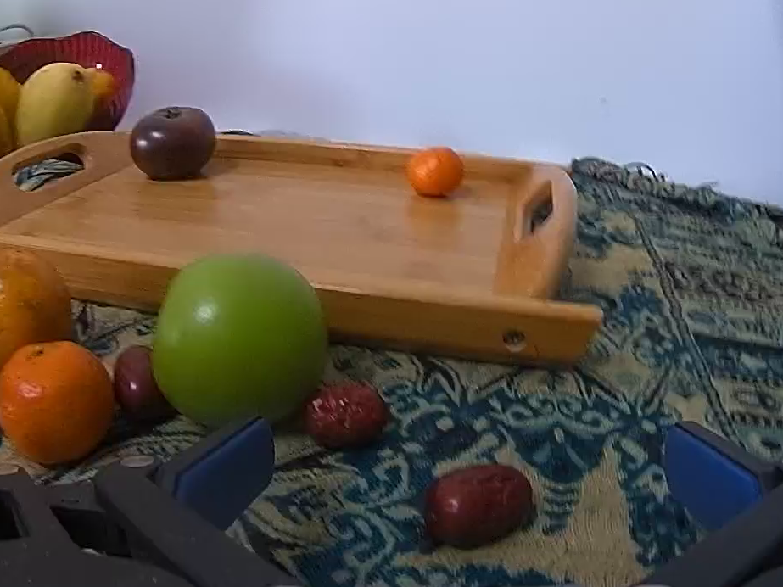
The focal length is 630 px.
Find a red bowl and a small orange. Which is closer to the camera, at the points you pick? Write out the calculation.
Red bowl: at (117, 64), depth ≈ 53.7 cm
Small orange: at (435, 170), depth ≈ 40.1 cm
Depths: 40.1 < 53.7
Closer: small orange
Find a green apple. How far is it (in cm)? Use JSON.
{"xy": [237, 338], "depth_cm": 17.5}
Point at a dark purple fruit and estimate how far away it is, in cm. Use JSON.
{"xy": [174, 142], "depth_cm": 39.9}
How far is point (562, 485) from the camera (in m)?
0.18
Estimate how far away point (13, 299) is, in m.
0.18
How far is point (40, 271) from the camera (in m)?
0.20
